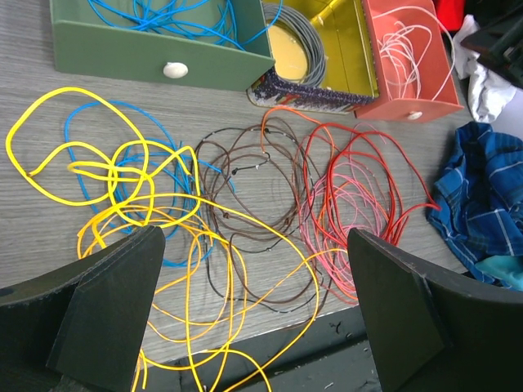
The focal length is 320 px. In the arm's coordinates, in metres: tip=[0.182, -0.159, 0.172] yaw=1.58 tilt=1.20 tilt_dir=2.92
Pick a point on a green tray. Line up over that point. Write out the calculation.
Green tray: pixel (90, 48)
Spot straight below the gripper: (161, 257)
Offset right in the picture ≈ -0.079 m
Offset up in the picture ≈ 0.151 m
Picture right, in the arm's axes = (cos(yaw), sin(yaw)) = (cos(1.58), sin(1.58)) = (-0.009, 1.000)
Picture up, in the arm's axes = (-sin(yaw), cos(yaw)) = (-1.000, -0.009)
Move = offset right × picture right + offset up × picture up = -0.079 × (-0.009, 1.000) + 0.151 × (-1.000, -0.009) = (-0.150, -0.080) m
New position = tip + move = (0.182, -0.159) + (-0.150, -0.080) = (0.032, -0.239) m
Length of the move = √((-0.150)² + (-0.080)²) = 0.170 m
Lined up to begin with (within 0.02 m)? 0.170 ≥ 0.02, so no
